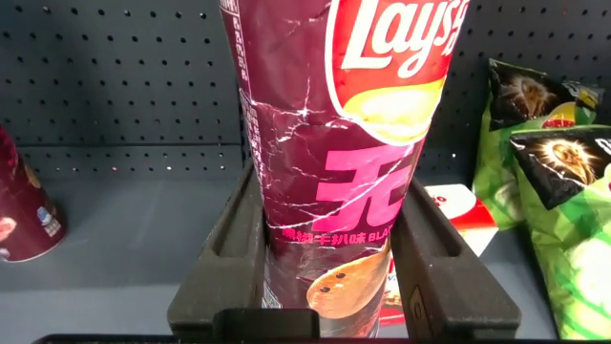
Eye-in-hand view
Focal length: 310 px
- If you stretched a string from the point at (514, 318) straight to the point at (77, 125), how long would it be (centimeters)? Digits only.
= 45.8
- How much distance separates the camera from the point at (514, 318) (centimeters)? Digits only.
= 6.4
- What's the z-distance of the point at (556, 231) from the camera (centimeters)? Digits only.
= 31.8
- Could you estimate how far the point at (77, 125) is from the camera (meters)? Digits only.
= 0.383
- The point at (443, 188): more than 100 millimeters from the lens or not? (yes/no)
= yes
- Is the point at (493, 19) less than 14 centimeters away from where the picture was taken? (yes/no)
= no
